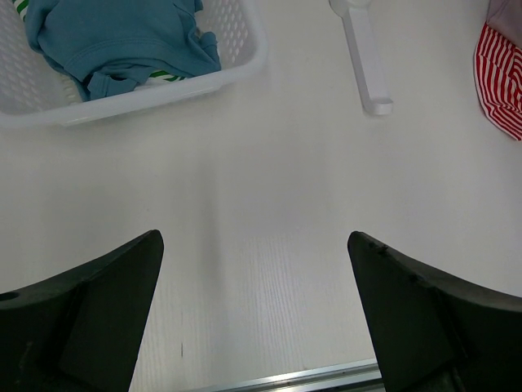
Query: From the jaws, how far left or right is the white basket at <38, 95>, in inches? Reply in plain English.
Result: Measured sideways from the fingers, the position of the white basket at <38, 95> is 9.2 in left.
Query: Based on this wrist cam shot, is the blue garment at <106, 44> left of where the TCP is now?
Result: yes
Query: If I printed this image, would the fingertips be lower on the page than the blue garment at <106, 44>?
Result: Yes.
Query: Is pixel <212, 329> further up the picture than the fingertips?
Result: No.
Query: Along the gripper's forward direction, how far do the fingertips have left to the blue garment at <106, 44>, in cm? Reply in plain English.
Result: In the gripper's forward direction, the gap from the tips to the blue garment at <106, 44> measures 22.7 cm.
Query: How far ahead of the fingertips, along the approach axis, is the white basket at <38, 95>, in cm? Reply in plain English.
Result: The approach depth from the fingertips to the white basket at <38, 95> is about 21.1 cm.
